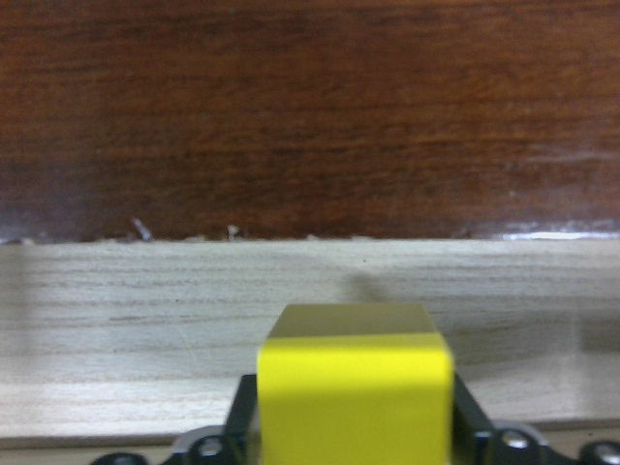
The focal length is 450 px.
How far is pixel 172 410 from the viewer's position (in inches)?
7.61

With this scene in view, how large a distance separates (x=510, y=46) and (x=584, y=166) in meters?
0.032

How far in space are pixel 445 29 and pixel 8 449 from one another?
23.2cm

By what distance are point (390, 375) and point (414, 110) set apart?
6.2cm

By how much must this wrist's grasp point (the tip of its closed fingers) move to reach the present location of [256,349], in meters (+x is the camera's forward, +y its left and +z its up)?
(0.032, 0.037, 0.008)

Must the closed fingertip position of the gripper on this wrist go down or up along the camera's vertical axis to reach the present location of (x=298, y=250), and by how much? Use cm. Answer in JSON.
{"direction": "up", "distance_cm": 5.1}

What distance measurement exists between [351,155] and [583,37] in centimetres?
6.0

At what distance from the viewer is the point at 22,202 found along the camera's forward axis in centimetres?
10.0

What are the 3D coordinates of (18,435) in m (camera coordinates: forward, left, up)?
(0.192, 0.127, -0.087)

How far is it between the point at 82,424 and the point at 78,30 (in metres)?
0.165

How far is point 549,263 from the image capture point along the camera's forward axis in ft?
0.634

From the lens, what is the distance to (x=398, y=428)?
10.8 cm

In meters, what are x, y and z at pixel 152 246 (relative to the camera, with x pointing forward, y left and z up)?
(0.189, 0.067, -0.005)

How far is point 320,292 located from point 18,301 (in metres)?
0.127

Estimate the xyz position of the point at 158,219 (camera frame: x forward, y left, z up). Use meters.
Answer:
(0.101, 0.035, 0.003)

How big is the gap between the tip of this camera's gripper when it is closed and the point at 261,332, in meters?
0.049

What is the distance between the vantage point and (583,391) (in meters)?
0.198

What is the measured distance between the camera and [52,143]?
0.328ft

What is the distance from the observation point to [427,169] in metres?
0.102

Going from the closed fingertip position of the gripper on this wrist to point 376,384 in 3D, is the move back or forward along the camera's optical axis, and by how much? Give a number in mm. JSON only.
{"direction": "back", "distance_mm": 53}

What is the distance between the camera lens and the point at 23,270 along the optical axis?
188mm

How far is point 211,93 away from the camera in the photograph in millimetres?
100
